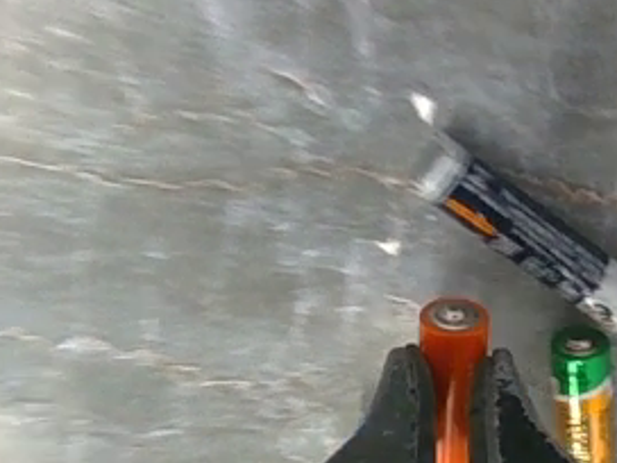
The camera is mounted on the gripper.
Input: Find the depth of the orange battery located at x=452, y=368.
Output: 134 mm
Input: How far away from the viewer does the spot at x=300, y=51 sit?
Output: 147 mm
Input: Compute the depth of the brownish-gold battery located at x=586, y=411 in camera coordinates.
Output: 157 mm
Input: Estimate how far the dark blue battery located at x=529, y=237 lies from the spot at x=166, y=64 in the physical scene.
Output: 59 mm
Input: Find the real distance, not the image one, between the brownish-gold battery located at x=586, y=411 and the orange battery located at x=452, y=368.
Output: 36 mm
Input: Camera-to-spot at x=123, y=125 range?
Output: 155 mm
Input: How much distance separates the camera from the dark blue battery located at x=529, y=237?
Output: 145 mm
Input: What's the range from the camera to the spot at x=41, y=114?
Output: 155 mm
